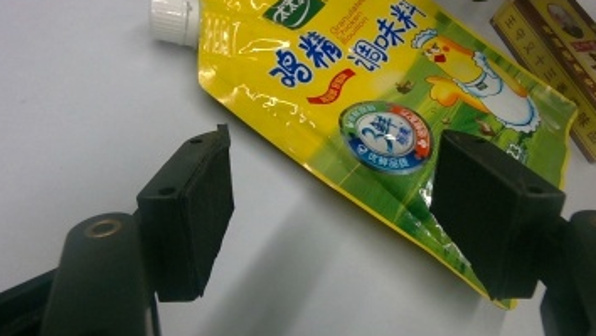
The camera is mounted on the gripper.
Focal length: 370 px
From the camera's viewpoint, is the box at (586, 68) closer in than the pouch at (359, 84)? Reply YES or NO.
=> NO
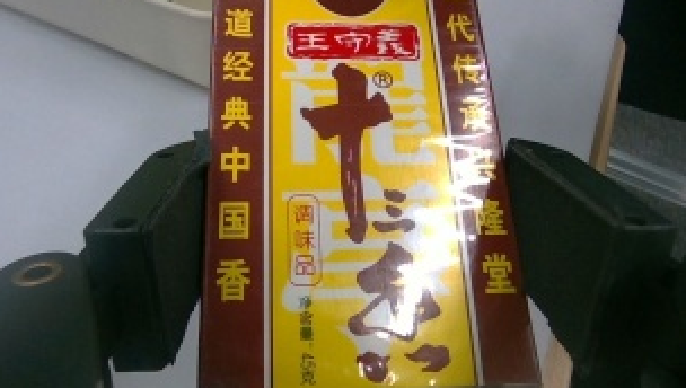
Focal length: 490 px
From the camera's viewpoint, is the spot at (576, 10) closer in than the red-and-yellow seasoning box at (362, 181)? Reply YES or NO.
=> NO
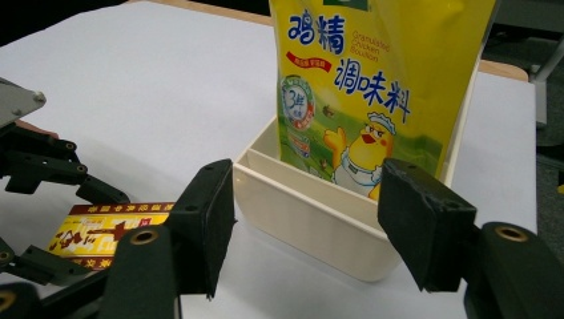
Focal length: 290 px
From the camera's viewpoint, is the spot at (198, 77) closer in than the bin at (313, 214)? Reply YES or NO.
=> NO
